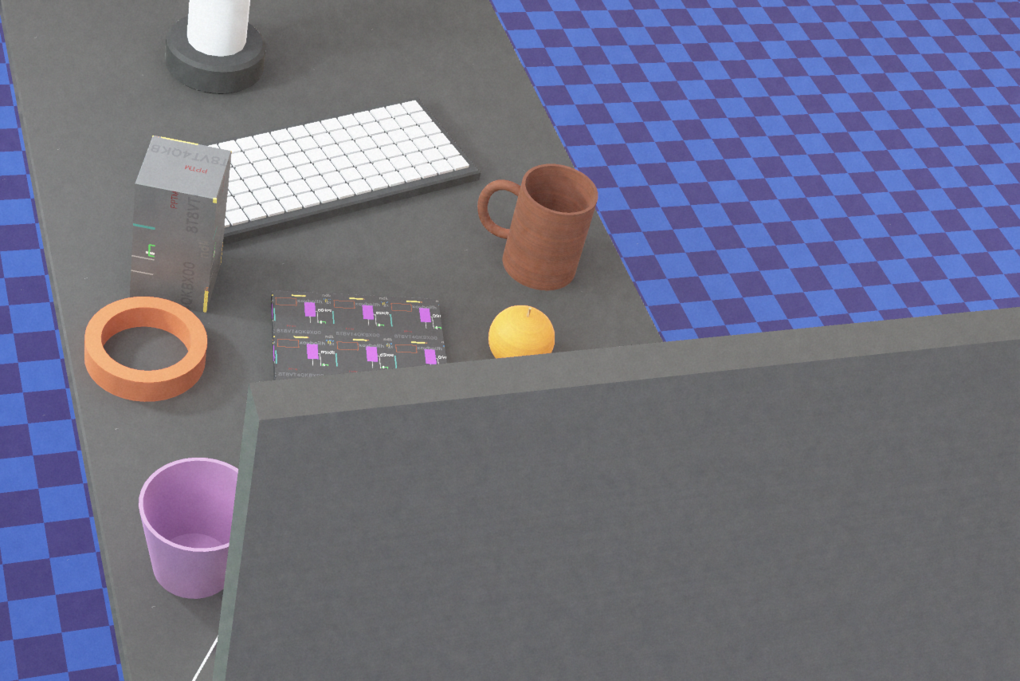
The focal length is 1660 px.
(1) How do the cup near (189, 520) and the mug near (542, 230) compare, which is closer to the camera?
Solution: the cup
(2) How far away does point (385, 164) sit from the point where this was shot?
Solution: 5.4 ft
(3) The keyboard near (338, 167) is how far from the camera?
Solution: 5.4 ft
